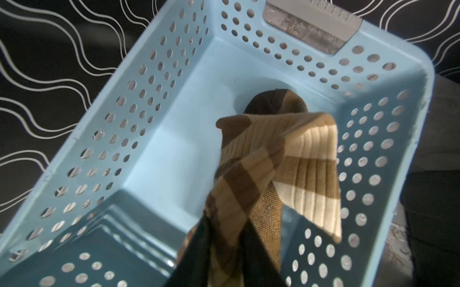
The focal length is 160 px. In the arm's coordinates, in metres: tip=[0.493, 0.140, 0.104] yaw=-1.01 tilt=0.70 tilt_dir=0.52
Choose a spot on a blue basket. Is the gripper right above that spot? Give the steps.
Blue basket: at (109, 212)
Going straight down, the gripper lands at: (224, 202)
Offset right in the picture ~ -0.127 m
Offset up in the picture ~ -0.009 m
Picture right, in the arm's axes = (cos(yaw), sin(yaw)) = (cos(-1.01), sin(-1.01)) = (0.532, -0.847)
Picture up, in the arm's axes = (-sin(yaw), cos(yaw)) = (0.847, 0.532)
Move = offset right * picture right + offset up * picture up = -0.127 * (0.532, -0.847) + (-0.009) * (0.847, 0.532) = (-0.075, 0.103) m
Target = tip + move = (0.493, 0.140) + (-0.075, 0.103) = (0.418, 0.243) m
Distance to move = sqrt((-0.075)**2 + 0.103**2) = 0.127 m
Lined up (within 0.02 m)? 0.127 >= 0.02, so no
